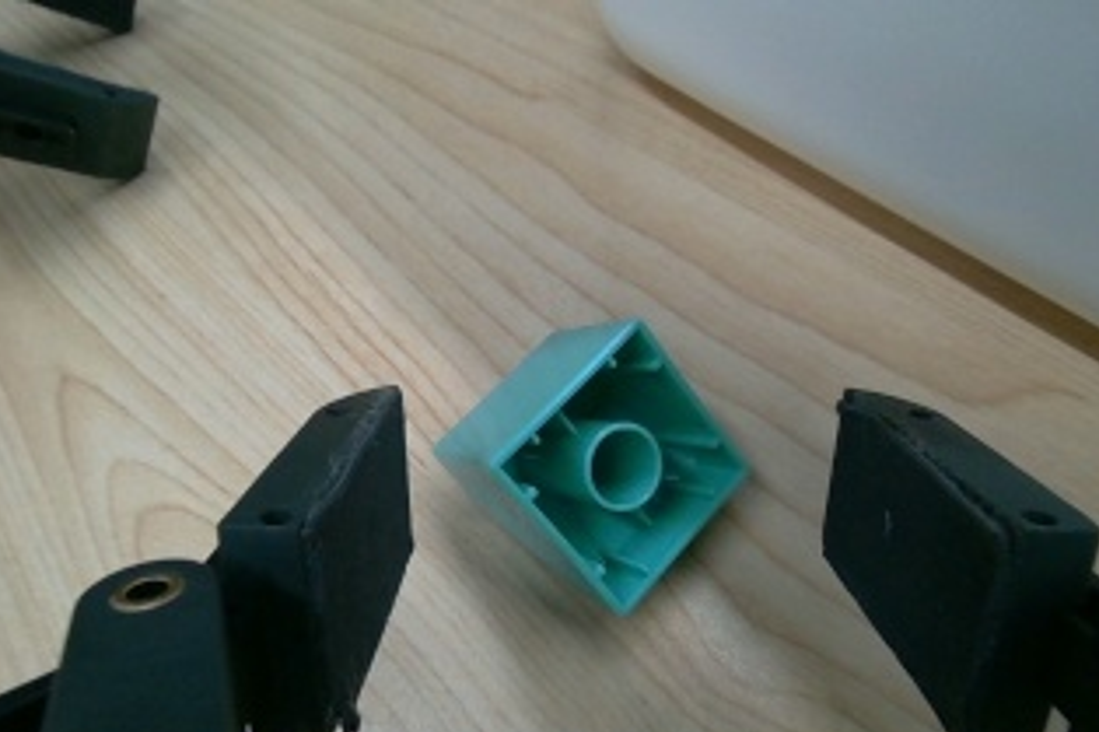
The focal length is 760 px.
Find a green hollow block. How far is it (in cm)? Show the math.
Location: (593, 457)
Endpoints: (516, 370), (687, 541)
Span in pixels = √((687 − 516)² + (541 − 370)²) = 242 px
Physical span ≈ 4.0 cm
Distance from the camera = focal length × physical span ÷ span in pixels = 760 × 4.0 ÷ 242 = 12.6 cm
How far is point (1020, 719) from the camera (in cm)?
7.2
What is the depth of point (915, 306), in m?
0.141
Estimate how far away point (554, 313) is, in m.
0.154
